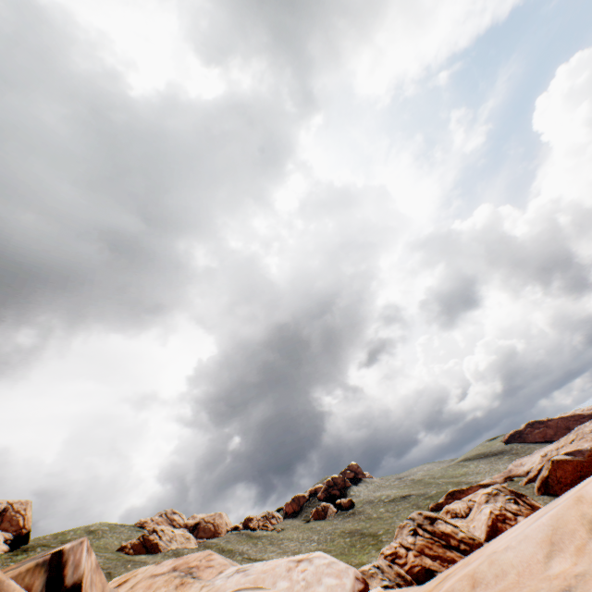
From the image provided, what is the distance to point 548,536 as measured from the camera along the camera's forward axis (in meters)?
2.71

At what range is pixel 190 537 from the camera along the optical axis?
246 feet

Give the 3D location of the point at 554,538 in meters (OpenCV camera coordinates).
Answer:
(2.31, 2.17, 2.65)

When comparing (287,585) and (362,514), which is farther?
(362,514)

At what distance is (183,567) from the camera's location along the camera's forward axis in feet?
64.9

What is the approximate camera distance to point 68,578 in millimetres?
8602

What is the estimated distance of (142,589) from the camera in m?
18.2

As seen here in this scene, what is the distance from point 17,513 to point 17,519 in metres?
1.31

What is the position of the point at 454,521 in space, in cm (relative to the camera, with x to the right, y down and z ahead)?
(2964, 4209, 5531)

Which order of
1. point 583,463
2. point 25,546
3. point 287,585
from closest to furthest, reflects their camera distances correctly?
point 287,585, point 583,463, point 25,546

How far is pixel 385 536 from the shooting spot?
6056 cm

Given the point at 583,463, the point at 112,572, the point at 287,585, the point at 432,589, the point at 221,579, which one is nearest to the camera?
the point at 432,589

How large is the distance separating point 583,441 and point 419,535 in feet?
144

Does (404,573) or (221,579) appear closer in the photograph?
(221,579)

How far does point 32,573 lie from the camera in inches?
316

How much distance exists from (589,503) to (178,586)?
23.7m

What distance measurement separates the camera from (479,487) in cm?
6769

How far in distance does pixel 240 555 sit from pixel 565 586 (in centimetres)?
8240

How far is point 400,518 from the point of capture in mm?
68250

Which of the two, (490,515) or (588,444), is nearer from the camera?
(490,515)

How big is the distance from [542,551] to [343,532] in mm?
84752

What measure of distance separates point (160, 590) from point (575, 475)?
71978 millimetres

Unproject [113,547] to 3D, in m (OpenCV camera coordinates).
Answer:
(-45.17, 62.10, 73.19)
